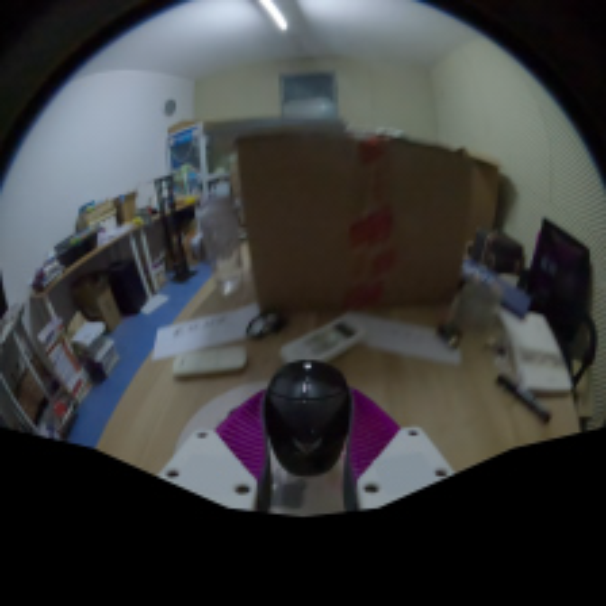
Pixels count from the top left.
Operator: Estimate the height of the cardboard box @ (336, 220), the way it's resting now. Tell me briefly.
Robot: It's 30.2 centimeters tall.
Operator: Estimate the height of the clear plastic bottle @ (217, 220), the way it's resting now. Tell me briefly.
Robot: I'd say 21.3 centimeters.
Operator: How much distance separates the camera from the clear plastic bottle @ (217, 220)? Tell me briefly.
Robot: Somewhere near 43.5 centimeters.
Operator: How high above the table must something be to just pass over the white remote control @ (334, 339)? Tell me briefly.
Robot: Its top is 1.9 centimeters up.
